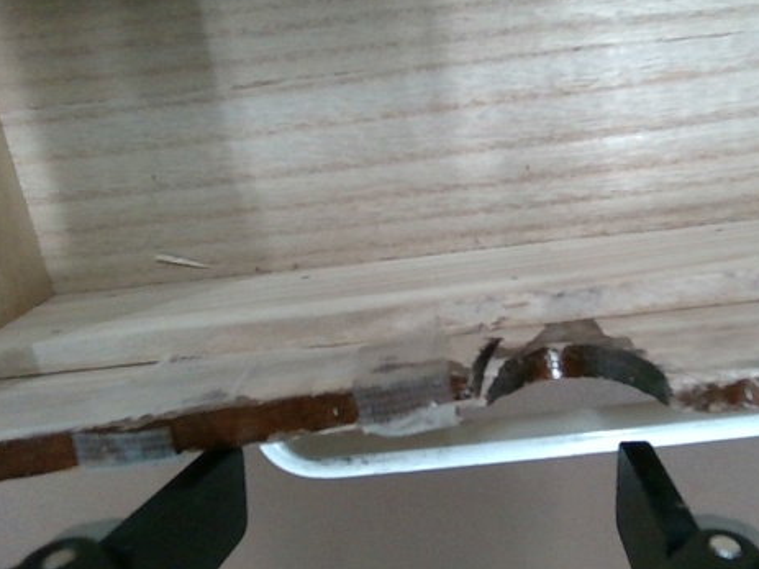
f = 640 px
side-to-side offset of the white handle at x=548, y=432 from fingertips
The TCP must translate sideways to align with the white handle at x=548, y=432, by 1.3 inches to the right.
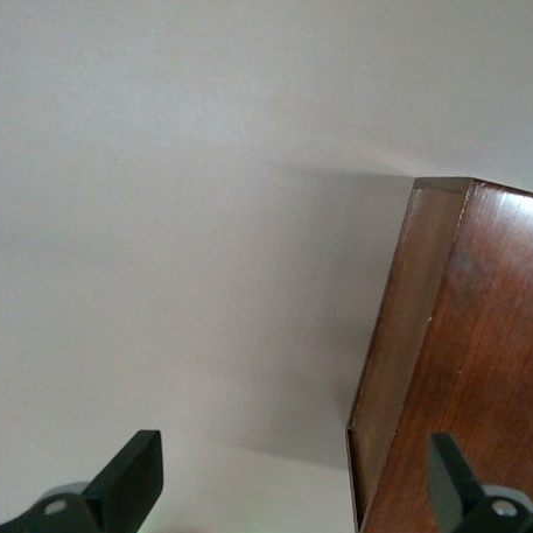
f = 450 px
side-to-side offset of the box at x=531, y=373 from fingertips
The TCP must translate sideways to align with the box at x=531, y=373, by 7.2 inches to the right.
